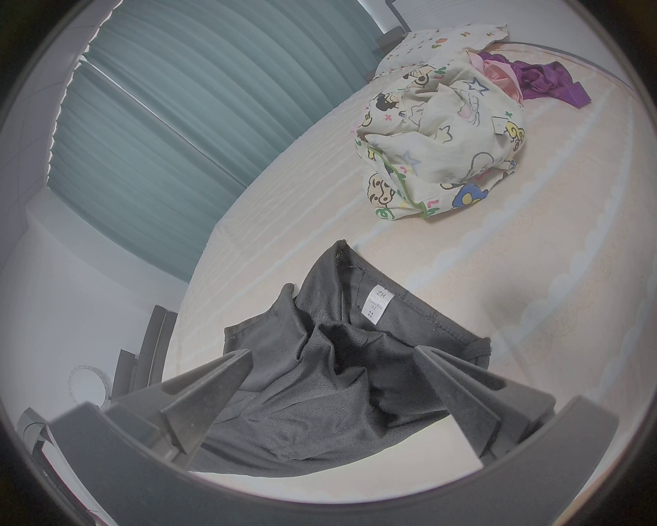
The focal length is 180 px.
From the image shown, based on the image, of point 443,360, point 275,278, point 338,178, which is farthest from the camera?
point 338,178

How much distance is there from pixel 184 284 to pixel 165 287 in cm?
28.8

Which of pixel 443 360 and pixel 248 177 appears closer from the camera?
pixel 443 360

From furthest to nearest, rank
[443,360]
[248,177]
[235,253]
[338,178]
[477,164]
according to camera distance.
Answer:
[248,177] > [235,253] > [338,178] > [477,164] > [443,360]

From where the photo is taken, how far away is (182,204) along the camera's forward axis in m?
1.39

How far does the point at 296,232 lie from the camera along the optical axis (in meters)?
0.31

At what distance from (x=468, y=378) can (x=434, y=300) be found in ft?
0.27

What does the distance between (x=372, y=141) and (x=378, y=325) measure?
187mm

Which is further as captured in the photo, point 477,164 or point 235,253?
point 235,253

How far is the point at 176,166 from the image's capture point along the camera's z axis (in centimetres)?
113.4

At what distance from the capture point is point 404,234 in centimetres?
17.2

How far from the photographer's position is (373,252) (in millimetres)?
186

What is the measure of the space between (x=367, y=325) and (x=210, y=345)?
0.36 m

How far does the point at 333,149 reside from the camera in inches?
16.59

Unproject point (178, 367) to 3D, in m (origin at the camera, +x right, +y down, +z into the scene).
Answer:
(-0.484, 0.338, 0.412)

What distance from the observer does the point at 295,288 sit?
0.23 m

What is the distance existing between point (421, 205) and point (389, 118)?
112mm

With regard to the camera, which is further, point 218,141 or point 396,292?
point 218,141

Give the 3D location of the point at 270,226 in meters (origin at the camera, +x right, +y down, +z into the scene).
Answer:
(-0.136, -0.087, 0.404)

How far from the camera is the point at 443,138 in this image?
115 millimetres

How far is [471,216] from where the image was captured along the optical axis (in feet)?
0.44

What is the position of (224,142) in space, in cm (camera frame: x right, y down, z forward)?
(-82.7, -96.9, 112.6)

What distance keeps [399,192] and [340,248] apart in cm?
8.2
